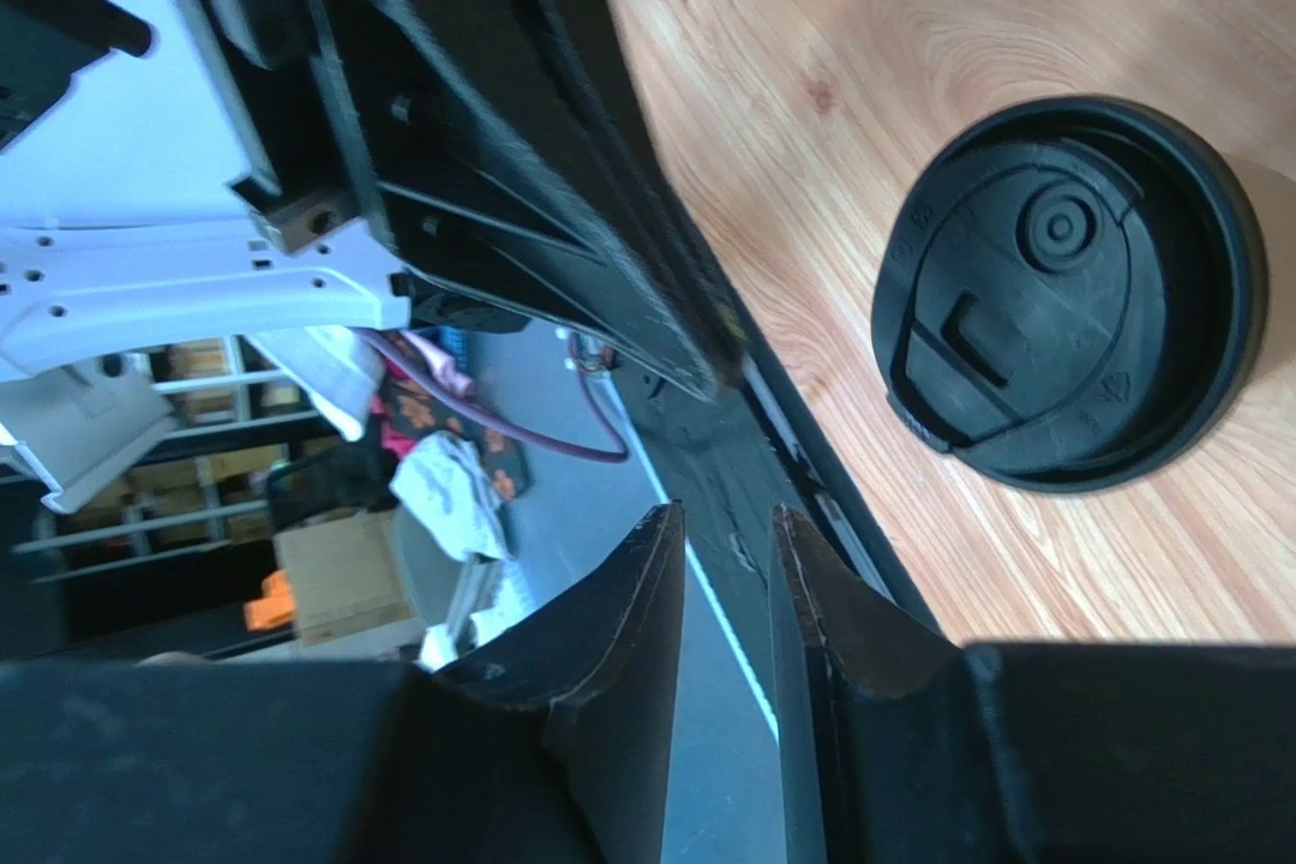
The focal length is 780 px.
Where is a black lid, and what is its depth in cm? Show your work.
Pixel: (1069, 310)
Opposite edges: (1018, 484), (1129, 103)
Apparent size = sqrt((1129 - 1018)**2 + (484 - 103)**2) = 397 px
True size ~ 8.1 cm
Depth = focal length * true size / apparent size = 780 * 8.1 / 397 = 15.9 cm
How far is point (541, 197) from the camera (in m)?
0.147
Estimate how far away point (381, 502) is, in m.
3.568
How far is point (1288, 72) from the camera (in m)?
0.209
